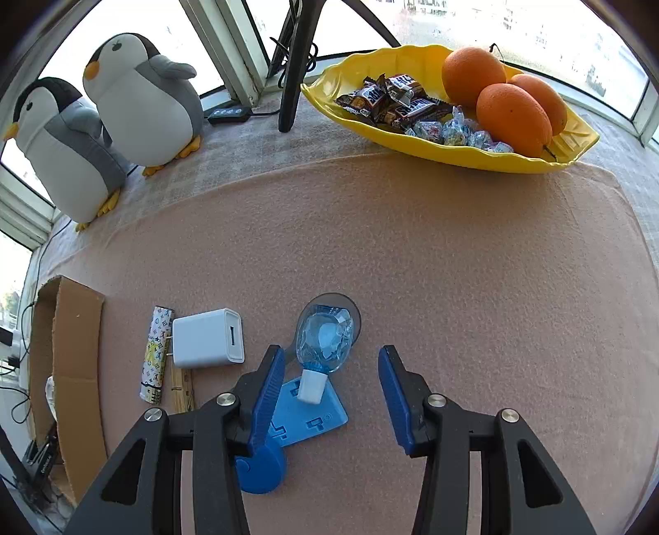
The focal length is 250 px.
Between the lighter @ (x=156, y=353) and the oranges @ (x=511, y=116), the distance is 0.340 m.
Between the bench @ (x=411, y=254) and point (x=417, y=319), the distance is 0.043 m.
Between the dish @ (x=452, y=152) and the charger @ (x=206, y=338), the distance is 0.191 m.
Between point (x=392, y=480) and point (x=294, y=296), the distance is 0.136 m.
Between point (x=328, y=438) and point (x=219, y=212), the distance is 0.198 m.
